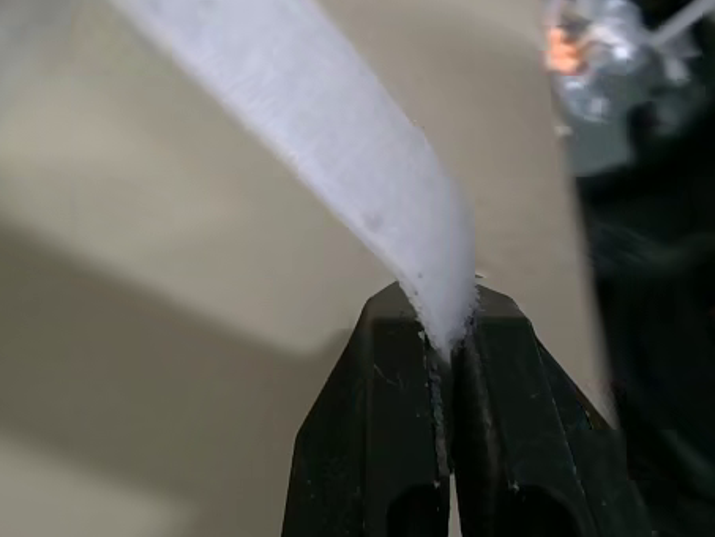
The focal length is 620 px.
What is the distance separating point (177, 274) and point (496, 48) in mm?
114

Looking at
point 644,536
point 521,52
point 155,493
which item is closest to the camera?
point 644,536

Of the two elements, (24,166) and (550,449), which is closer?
(550,449)

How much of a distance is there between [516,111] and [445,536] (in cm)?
12.0

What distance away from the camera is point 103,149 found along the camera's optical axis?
0.305 feet

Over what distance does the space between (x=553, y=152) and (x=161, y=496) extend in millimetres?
125

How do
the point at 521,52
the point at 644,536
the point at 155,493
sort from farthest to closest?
the point at 521,52, the point at 155,493, the point at 644,536

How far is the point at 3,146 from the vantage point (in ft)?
0.287

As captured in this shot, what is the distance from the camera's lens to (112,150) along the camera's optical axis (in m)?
0.093

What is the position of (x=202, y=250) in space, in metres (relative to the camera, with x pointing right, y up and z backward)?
(-0.024, 0.003, -0.096)

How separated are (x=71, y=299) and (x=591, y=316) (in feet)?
0.353

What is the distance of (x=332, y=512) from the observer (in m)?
0.059

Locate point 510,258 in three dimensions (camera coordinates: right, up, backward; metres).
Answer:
(0.033, 0.002, -0.133)

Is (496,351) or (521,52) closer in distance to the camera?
(496,351)

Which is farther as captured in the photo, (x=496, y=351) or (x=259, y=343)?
(x=259, y=343)

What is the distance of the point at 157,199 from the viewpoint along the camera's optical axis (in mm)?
95

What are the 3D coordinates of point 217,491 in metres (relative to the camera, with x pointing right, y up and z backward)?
(-0.019, -0.030, -0.084)

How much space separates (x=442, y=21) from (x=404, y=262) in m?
0.100

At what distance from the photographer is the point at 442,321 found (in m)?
0.076

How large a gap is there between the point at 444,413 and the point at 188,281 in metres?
0.044

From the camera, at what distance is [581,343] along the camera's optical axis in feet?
0.441

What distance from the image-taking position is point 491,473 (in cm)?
6.1

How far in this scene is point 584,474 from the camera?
0.061 meters
